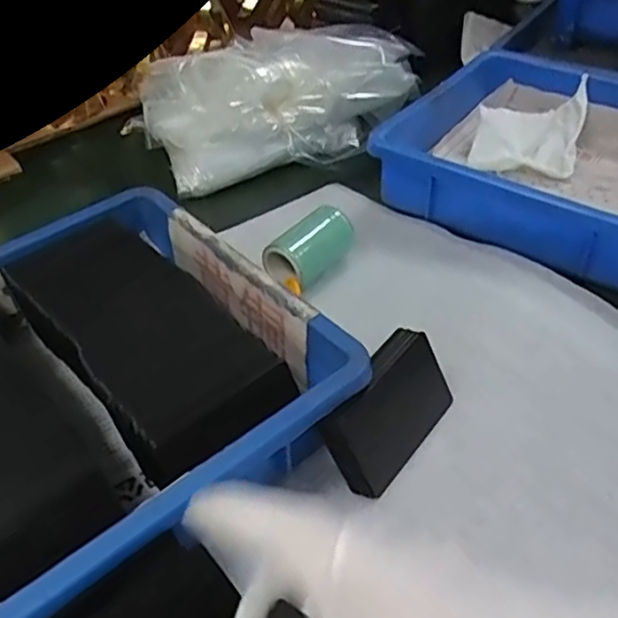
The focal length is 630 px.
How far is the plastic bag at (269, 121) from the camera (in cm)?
59.0
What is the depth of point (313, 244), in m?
0.453
